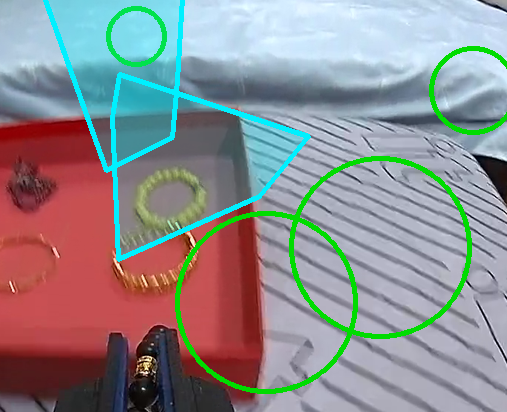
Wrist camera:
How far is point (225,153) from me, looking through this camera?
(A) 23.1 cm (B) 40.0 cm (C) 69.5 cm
B
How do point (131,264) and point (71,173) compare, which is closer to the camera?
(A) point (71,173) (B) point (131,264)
B
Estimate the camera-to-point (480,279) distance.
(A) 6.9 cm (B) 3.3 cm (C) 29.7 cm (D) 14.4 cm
C
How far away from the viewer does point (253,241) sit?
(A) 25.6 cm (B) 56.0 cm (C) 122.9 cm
A
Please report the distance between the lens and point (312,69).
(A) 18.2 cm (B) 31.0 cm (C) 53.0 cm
C
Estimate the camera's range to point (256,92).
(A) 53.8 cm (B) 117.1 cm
A
